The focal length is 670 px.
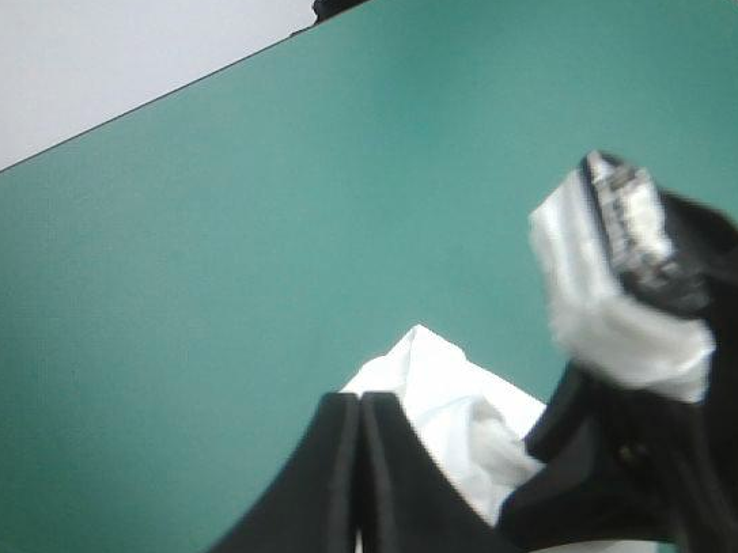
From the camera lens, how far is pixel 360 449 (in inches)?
3.81

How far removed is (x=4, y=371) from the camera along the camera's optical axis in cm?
45.4

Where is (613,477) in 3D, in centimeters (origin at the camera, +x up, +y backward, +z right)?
(-6.5, -22.3, 7.9)

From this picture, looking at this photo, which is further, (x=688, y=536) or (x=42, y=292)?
(x=42, y=292)

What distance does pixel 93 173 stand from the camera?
0.53 m

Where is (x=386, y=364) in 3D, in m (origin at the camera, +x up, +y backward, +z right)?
(-0.062, -0.470, 0.012)

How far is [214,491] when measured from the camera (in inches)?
16.89

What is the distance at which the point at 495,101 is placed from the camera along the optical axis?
1.962 ft

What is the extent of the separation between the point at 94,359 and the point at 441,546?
17.24 inches

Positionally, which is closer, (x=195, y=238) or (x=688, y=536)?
(x=688, y=536)

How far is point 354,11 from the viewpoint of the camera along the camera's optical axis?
0.64m

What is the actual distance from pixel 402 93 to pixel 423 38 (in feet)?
0.23

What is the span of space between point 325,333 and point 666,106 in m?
0.38

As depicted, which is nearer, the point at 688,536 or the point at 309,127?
the point at 688,536

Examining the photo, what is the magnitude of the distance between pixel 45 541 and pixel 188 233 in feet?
0.74

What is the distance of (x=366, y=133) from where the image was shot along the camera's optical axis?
57.1 cm

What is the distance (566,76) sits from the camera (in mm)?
617
